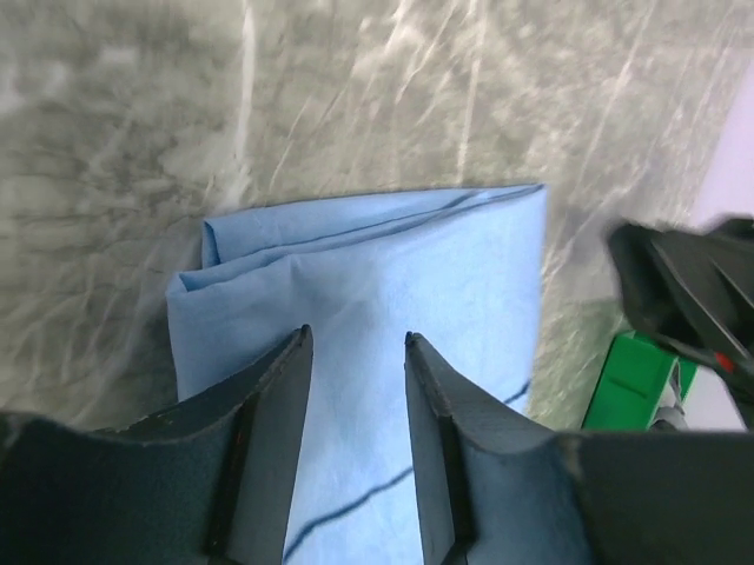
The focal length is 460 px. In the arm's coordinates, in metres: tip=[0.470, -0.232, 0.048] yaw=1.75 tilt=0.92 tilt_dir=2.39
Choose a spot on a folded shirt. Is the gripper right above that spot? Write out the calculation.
Folded shirt: pixel (389, 271)
Going straight down, the gripper lands at: (322, 322)
Offset right in the image ≈ 0.033 m
Offset up in the image ≈ 0.011 m
Image right, in the arm's axes = (cos(yaw), sin(yaw)) = (cos(1.75), sin(1.75)) = (-0.178, 0.984)
Image up, in the arm's axes = (-sin(yaw), cos(yaw)) = (-0.984, -0.178)
Move = offset right × image right + offset up × image up = 0.033 × (-0.178, 0.984) + 0.011 × (-0.984, -0.178) = (-0.017, 0.031) m
Target = tip + move = (0.470, -0.232) + (-0.017, 0.031) = (0.453, -0.201) m
Length of the move = √((-0.017)² + 0.031²) = 0.035 m
Lined up (within 0.02 m)? 0.035 ≥ 0.02, so no
